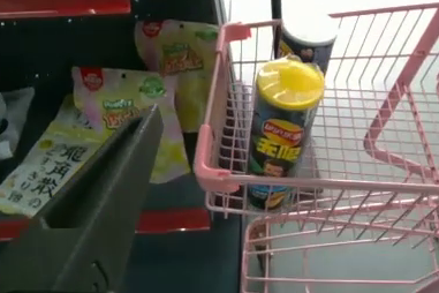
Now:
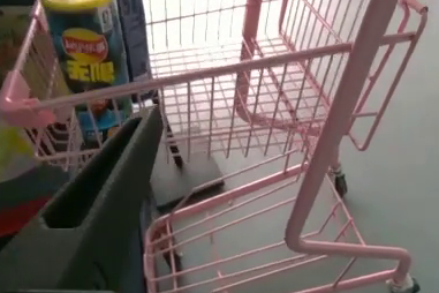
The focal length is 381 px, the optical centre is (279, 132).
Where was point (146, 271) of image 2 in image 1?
[243, 267]
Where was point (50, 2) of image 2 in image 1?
[270, 98]
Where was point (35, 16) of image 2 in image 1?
[220, 52]
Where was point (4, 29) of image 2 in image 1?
[182, 43]
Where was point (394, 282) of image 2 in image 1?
out of view
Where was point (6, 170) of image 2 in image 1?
[161, 175]
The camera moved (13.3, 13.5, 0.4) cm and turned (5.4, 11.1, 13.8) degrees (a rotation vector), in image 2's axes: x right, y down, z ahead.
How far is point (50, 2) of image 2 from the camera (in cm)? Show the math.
Same point in image 1: (270, 98)
Lens distortion: small
Without the rotation = (270, 98) rotated by (-5.4, -11.1, -13.8) degrees = (192, 146)
Parallax in y = 146 - 2 = 144 px
Pixels from centre = 146 - 132 = 14 px
Depth = (focal length * move down - pixels from centre * move ahead) / parallax = (381 * 13.5 - 14 * 0.4) / 144 = (5143.5 - 5.6) / 144 = 5137.9 / 144 = 35.7 cm
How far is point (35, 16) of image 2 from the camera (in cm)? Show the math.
Same point in image 1: (220, 52)
Lens distortion: small
Without the rotation = (220, 52) rotated by (-5.4, -11.1, -13.8) degrees = (129, 111)
Parallax in y = 111 - 16 = 95 px
Pixels from centre = 111 - 132 = -21 px
Depth = (focal length * move down - pixels from centre * move ahead) / parallax = (381 * 13.5 - (-21) * 0.4) / 95 = (5143.5 - (-8.4)) / 95 = 5151.9 / 95 = 54.2 cm
